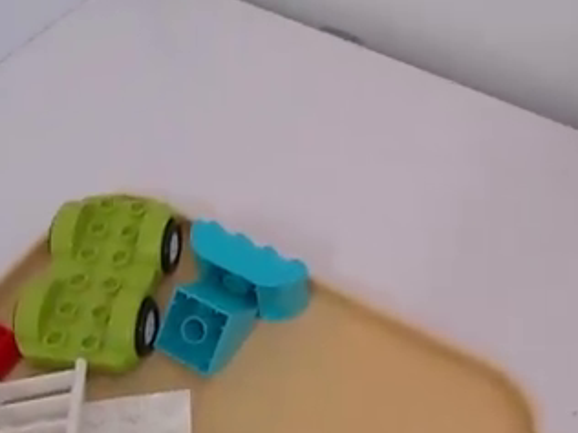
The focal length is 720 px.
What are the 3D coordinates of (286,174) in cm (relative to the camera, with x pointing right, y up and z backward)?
(-0.1, 2.5, -43.3)

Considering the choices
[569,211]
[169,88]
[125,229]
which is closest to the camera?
[125,229]

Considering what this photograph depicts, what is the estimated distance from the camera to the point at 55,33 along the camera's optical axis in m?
0.522

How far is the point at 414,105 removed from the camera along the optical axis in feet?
1.542

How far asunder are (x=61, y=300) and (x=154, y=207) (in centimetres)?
6.6

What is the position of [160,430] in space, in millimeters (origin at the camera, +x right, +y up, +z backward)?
(-56, -95, -318)

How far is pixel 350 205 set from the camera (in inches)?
16.37

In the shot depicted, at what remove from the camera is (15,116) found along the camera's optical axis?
0.470 m

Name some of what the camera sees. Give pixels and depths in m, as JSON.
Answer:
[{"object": "wooden parts tray", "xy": [302, 402], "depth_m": 0.337}]

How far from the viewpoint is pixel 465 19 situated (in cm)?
46.9

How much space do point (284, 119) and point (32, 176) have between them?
0.156 m

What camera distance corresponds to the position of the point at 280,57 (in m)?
0.503

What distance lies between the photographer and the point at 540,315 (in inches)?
14.38

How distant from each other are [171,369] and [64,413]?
2.27 inches

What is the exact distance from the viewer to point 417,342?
0.352 m

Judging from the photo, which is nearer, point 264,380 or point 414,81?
point 264,380

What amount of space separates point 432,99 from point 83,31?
25.2 cm

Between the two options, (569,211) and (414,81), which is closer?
(569,211)
